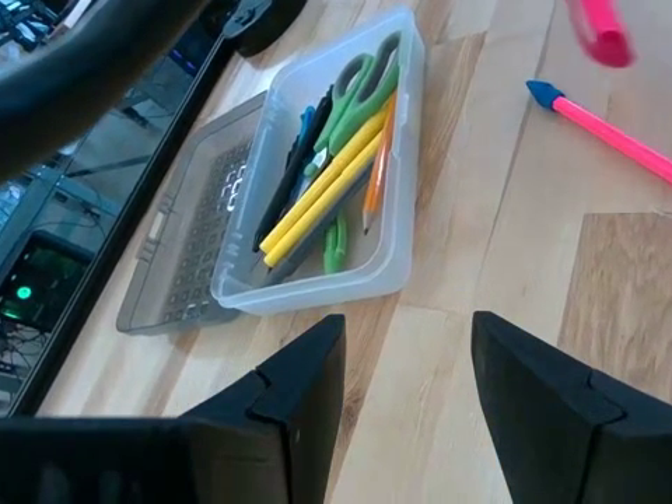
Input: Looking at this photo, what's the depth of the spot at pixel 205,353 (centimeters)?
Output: 34.0 cm
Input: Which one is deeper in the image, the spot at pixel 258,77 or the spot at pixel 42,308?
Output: the spot at pixel 42,308
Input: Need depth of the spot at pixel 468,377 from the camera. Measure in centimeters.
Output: 20.0 cm
